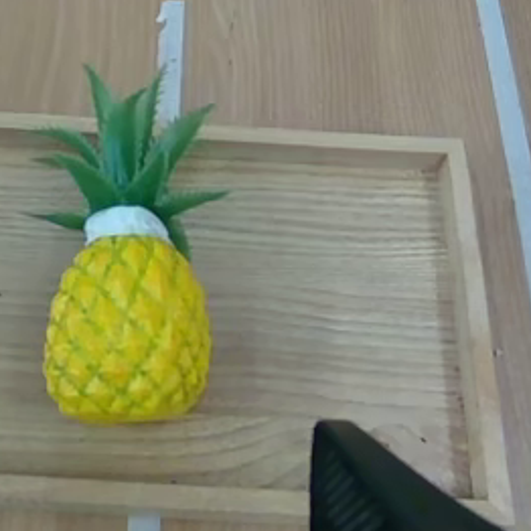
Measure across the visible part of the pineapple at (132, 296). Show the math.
Physical span ~ 11.6 cm
Edge pixels: (132, 96), (132, 420)
Span in the image = 420 - 96 = 324 px
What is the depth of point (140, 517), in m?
0.290
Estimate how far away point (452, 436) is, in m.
0.298
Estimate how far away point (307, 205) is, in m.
0.341
